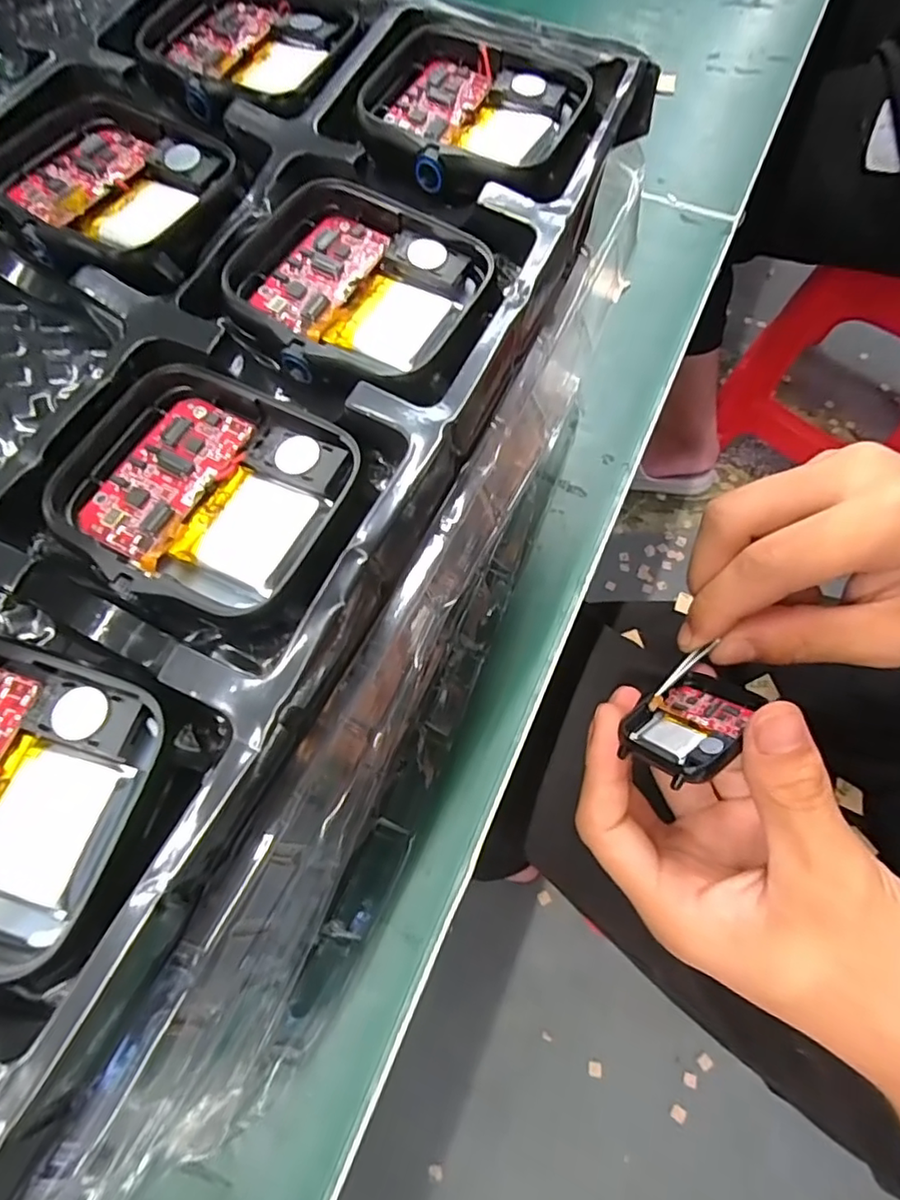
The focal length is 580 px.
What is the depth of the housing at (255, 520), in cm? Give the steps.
Edge pixels: (262, 398), (122, 596)
Physical span ≈ 3.9 cm
Span in pixels = √((262 − 122)² + (596 − 398)²) = 242 px
Depth = focal length × physical span ÷ span in pixels = 580 × 3.9 ÷ 242 = 9.3 cm
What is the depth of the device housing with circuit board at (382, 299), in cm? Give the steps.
Edge pixels: (230, 256), (465, 356)
Physical span ≈ 4.7 cm
Span in pixels = √((465 − 230)² + (356 − 256)²) = 255 px
Depth = focal length × physical span ÷ span in pixels = 580 × 4.7 ÷ 255 = 10.7 cm
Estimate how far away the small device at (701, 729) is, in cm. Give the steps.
Edge pixels: (733, 685), (674, 788)
Physical span ≈ 4.1 cm
Span in pixels = √((733 − 674)² + (788 − 685)²) = 119 px
Depth = focal length × physical span ÷ span in pixels = 580 × 4.1 ÷ 119 = 20.0 cm
